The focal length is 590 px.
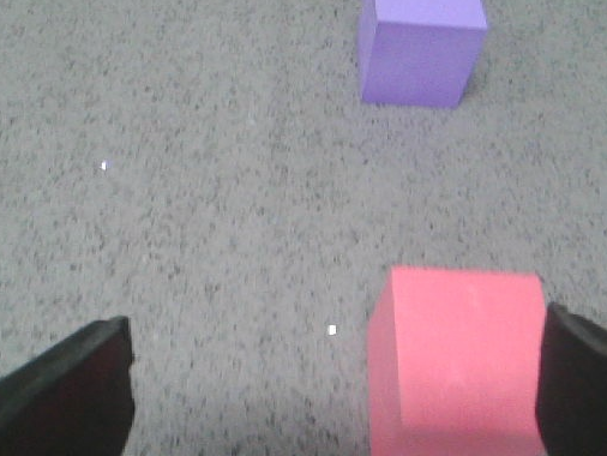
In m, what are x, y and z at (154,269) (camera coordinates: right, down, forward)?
(-0.071, 0.020, 0.287)

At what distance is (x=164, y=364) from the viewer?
10.32 inches

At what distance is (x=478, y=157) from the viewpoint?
1.118ft

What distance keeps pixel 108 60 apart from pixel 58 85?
1.32 inches

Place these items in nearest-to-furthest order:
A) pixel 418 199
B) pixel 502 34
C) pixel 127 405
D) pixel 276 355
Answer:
pixel 127 405
pixel 276 355
pixel 418 199
pixel 502 34

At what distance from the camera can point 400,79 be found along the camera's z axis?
1.128 feet

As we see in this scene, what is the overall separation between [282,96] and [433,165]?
0.100 m

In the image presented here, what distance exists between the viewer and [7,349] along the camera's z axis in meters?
0.262

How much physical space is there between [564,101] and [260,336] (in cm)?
25.1

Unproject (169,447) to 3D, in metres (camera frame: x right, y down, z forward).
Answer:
(-0.054, 0.088, 0.244)

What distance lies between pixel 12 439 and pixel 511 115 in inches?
13.66

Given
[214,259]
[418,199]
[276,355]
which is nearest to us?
[276,355]

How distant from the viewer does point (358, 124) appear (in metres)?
0.349

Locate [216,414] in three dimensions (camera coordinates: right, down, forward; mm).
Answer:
(-36, 78, 252)

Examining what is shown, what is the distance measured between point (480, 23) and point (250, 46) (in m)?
0.146

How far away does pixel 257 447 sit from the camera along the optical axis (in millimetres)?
245

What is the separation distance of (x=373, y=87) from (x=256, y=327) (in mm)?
163

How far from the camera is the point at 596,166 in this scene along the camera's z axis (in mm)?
343

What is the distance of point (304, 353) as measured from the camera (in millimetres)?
268

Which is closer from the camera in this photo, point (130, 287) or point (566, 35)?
point (130, 287)

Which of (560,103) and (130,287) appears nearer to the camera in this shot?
(130,287)

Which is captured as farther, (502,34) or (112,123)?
(502,34)

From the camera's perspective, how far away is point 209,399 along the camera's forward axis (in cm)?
25.5
